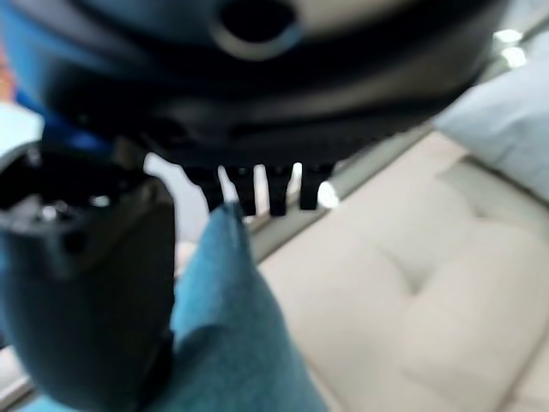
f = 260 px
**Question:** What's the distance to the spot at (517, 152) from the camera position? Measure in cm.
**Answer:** Close to 36.9cm.

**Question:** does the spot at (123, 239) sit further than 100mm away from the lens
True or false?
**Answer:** false

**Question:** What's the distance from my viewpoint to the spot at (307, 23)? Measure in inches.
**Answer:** About 1.6in from the camera.

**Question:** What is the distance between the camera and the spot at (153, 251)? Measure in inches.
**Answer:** About 2.8in.

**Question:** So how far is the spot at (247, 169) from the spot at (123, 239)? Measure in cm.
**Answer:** The distance is about 5.3cm.

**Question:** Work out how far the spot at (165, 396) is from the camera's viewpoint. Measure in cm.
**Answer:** The spot at (165, 396) sits about 8.7cm away.

